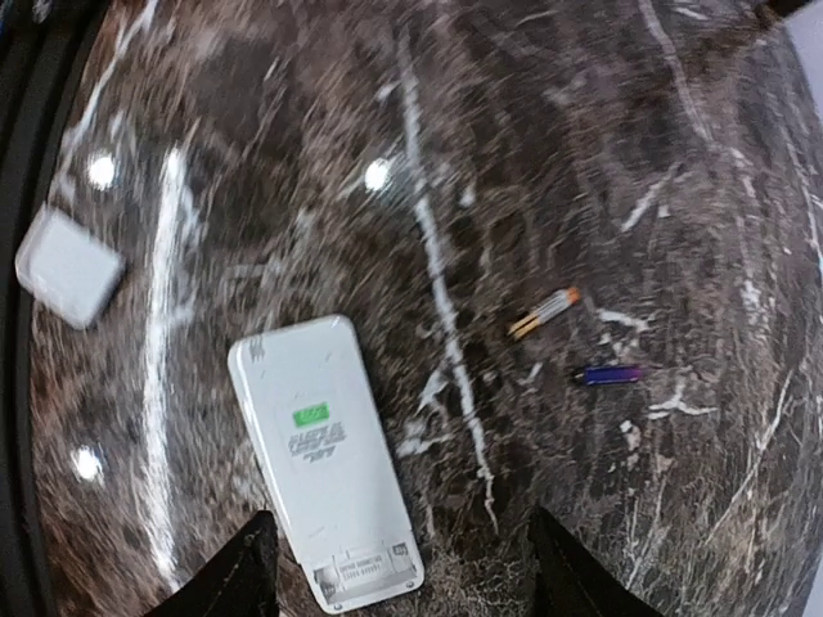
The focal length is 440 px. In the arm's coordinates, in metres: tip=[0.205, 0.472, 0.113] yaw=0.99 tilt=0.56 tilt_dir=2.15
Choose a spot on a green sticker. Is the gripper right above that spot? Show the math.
Green sticker: pixel (315, 414)
Where the gripper would land: (351, 446)
Offset right in the picture ≈ -0.015 m
Offset up in the picture ≈ 0.015 m
Picture right, in the arm's axes = (cos(yaw), sin(yaw)) = (cos(0.99), sin(0.99)) = (0.549, 0.836)
Picture up, in the arm's axes = (-sin(yaw), cos(yaw)) = (-0.836, 0.549)
Move = offset right * picture right + offset up * picture up = -0.015 * (0.549, 0.836) + 0.015 * (-0.836, 0.549) = (-0.021, -0.004) m
Target = tip + move = (0.205, 0.472) + (-0.021, -0.004) = (0.184, 0.468) m
Length of the move = sqrt((-0.021)^2 + (-0.004)^2) = 0.021 m
Lined up (within 0.02 m)? 0.021 >= 0.02, so no
